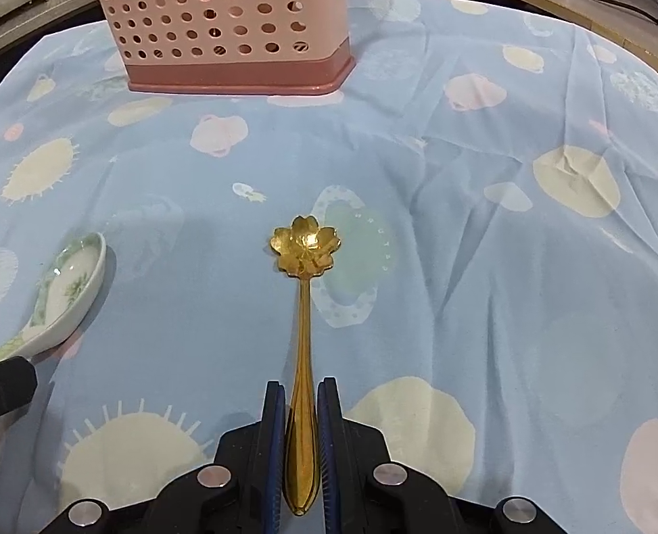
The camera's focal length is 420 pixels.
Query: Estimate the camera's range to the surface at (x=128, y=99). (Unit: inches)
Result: The range from the camera to the surface at (x=128, y=99) is 11 in.
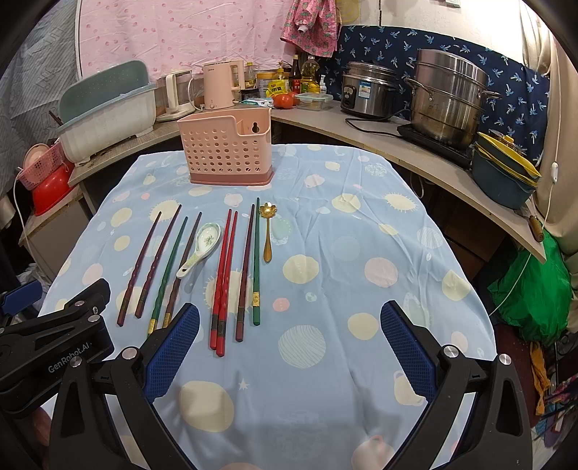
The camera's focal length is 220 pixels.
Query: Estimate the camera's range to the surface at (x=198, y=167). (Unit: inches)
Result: The range from the camera to the surface at (x=198, y=167) is 17 in.
